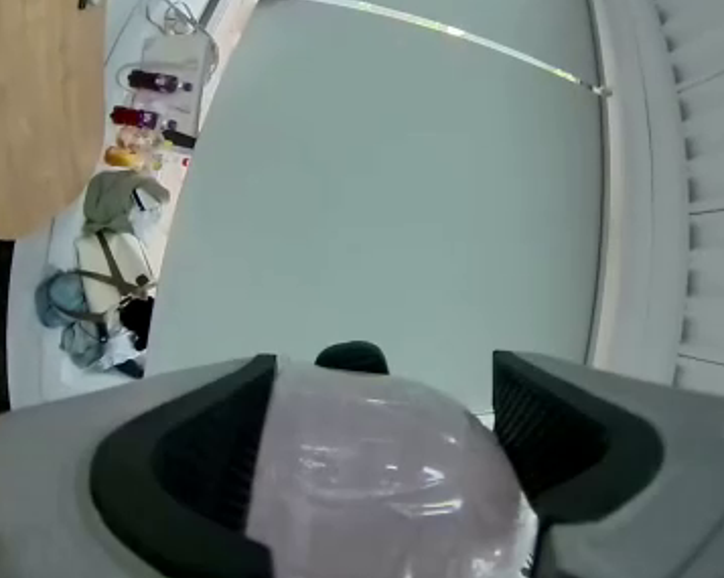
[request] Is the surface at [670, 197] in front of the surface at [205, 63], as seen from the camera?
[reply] no
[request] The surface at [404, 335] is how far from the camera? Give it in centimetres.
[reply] 119.0cm
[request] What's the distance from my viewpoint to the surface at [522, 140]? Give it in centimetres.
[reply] 117.8cm
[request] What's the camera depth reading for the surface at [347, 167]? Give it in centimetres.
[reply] 111.0cm
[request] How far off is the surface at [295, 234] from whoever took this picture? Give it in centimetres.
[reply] 110.9cm
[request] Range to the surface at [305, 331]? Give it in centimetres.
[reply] 114.2cm
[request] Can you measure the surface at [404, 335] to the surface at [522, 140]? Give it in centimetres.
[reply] 102.3cm
